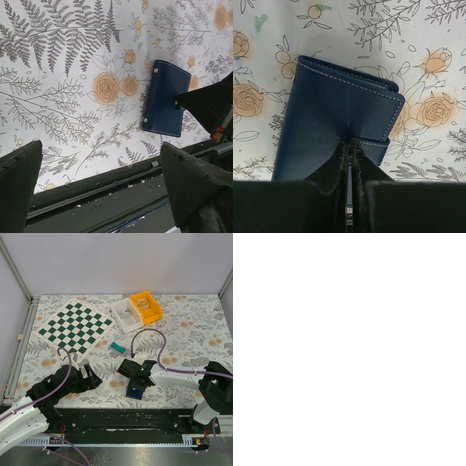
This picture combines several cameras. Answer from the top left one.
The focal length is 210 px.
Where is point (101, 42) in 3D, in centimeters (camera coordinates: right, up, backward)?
(-1.9, 9.0, -25.3)

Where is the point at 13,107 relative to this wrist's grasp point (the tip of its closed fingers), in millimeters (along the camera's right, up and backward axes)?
(-90, 29, -53)

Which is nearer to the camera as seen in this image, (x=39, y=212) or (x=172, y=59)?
(x=39, y=212)

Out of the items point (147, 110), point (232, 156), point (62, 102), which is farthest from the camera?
point (232, 156)

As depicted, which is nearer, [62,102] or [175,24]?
[62,102]

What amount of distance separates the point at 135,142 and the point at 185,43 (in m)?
0.182

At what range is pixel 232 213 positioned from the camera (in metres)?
0.067

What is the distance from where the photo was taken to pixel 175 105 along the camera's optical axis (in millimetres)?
329

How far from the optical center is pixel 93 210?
280 mm

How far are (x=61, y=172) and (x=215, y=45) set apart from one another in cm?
36.1

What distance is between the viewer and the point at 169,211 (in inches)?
15.07

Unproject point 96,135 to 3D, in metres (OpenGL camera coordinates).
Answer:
(-0.026, -0.025, -0.267)

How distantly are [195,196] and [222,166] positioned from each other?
427 mm

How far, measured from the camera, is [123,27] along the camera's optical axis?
269mm

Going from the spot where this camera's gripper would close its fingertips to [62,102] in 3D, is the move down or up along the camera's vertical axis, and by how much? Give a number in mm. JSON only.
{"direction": "up", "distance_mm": 36}

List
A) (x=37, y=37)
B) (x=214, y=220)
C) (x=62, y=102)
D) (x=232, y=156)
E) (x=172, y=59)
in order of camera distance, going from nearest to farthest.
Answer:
(x=214, y=220), (x=37, y=37), (x=62, y=102), (x=172, y=59), (x=232, y=156)

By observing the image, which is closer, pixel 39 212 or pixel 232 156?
pixel 39 212

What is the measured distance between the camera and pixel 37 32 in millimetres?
206

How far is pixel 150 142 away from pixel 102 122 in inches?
3.93

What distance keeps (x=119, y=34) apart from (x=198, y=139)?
261 millimetres

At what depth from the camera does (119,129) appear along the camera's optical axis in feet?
0.947

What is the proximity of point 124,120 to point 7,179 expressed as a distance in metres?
0.212

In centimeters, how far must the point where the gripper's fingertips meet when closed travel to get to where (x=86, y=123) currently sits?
11.0

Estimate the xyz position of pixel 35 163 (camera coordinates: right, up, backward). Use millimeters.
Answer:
(-52, -30, -131)

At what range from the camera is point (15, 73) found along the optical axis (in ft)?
0.650

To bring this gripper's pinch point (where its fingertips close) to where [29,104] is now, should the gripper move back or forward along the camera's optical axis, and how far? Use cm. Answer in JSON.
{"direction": "forward", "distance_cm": 6.2}

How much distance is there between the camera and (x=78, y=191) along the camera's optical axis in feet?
0.870
